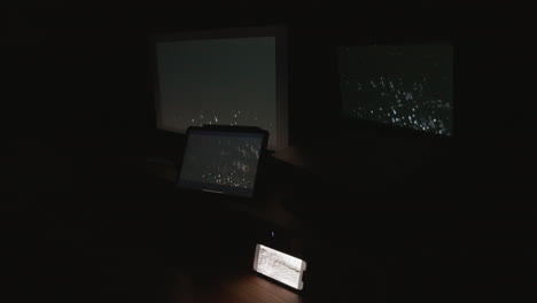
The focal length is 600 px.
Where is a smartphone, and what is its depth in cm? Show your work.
Pixel: (279, 266)
Edges: (255, 254), (303, 282)
Span in pixels = √((303 - 255)² + (282 - 254)²) = 56 px
True span ≈ 14.4 cm
Depth = focal length × true span / span in pixels = 600 × 14.4 / 56 = 154.3 cm
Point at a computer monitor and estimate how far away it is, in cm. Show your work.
Pixel: (223, 79)
Edges: (155, 75), (286, 85)
Span in pixels = √((286 - 155)² + (85 - 75)²) = 131 px
True span ≈ 38.5 cm
Depth = focal length × true span / span in pixels = 600 × 38.5 / 131 = 176.3 cm
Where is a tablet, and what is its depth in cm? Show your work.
Pixel: (223, 160)
Edges: (179, 170), (265, 148)
Span in pixels = √((265 - 179)² + (170 - 148)²) = 89 px
True span ≈ 22.7 cm
Depth = focal length × true span / span in pixels = 600 × 22.7 / 89 = 153.0 cm
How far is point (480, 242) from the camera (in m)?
1.203
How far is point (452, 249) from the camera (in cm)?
119.4
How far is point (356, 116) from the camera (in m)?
1.491
